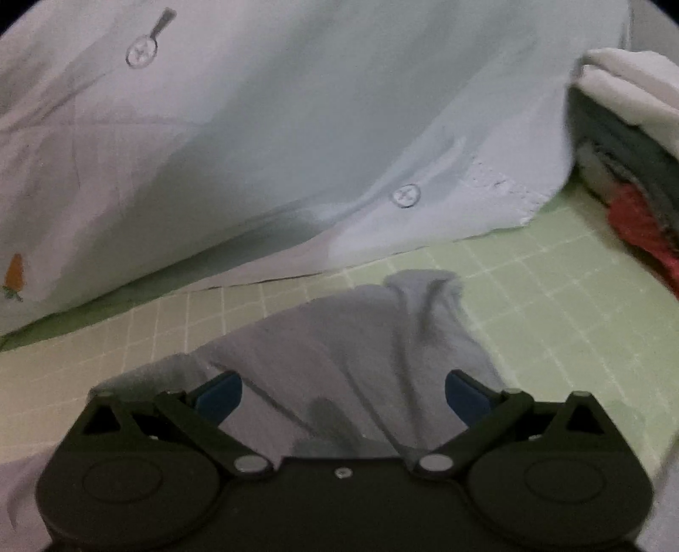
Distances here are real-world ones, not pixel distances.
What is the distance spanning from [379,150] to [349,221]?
75 mm

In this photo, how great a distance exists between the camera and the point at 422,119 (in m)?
0.264

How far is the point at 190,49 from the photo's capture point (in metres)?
0.151

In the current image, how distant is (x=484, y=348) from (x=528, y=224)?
0.550 feet

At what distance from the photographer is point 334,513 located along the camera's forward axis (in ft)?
0.141

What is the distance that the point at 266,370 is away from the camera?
8.84 inches

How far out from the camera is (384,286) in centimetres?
26.4

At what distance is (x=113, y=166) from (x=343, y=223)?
0.712 feet

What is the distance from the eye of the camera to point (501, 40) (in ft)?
0.698

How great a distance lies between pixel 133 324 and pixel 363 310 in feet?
0.779

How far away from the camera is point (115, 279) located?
255 millimetres

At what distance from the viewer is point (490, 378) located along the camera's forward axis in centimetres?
19.6

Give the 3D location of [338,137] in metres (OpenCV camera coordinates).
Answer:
(-0.006, -0.133, 0.249)

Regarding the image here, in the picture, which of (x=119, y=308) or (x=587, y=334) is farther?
(x=119, y=308)

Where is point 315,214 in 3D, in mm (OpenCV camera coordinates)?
(-29, -75, 298)

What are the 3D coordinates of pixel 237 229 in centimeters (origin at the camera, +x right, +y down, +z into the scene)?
(-10.0, -5.9, 27.7)

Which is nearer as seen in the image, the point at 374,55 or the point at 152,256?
the point at 374,55

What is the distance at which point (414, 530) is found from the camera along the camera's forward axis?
3.9 centimetres

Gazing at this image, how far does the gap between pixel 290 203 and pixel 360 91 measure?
0.119 m

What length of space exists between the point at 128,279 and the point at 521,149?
1.452ft

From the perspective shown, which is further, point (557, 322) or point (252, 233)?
point (252, 233)
